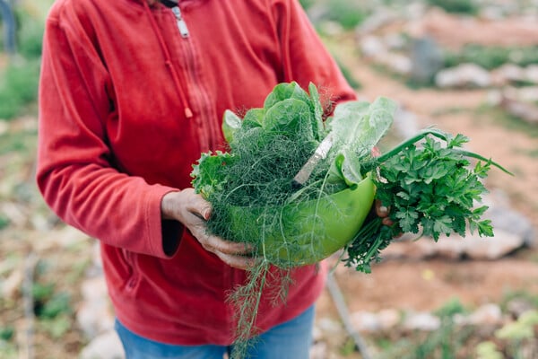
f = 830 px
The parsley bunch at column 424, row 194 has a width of eighteen centimetres.
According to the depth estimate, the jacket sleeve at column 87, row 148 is one hundred forty-five centimetres from the camera.
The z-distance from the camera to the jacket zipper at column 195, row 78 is one hundred fifty-one centimetres.
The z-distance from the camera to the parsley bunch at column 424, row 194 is one hundred thirty-one centimetres.
